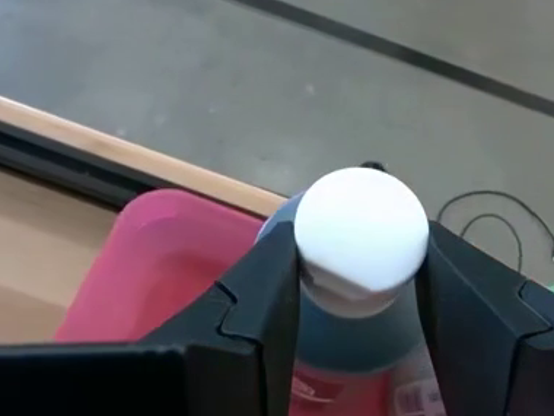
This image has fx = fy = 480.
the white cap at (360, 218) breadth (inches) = 1.0
